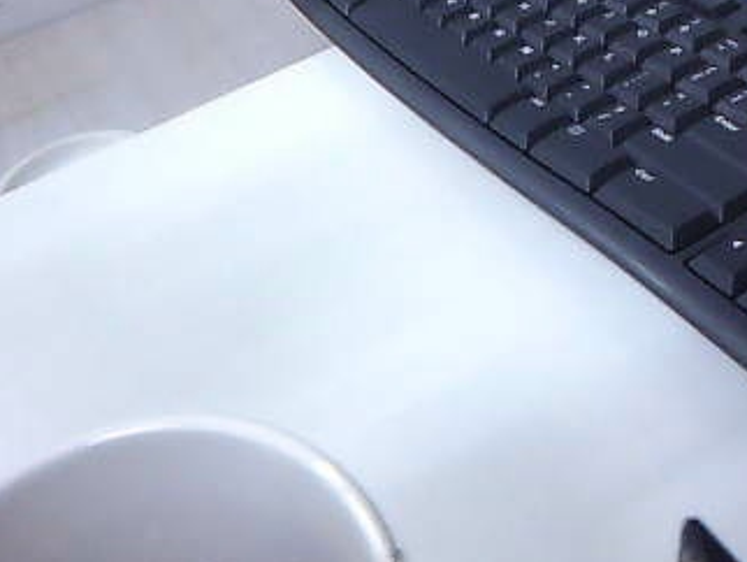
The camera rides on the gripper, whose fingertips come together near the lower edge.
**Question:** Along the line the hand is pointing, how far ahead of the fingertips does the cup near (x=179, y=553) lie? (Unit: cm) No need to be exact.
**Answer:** 5

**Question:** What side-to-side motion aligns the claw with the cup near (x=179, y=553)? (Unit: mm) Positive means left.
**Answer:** +33

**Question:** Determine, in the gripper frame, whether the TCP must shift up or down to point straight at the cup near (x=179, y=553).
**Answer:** down

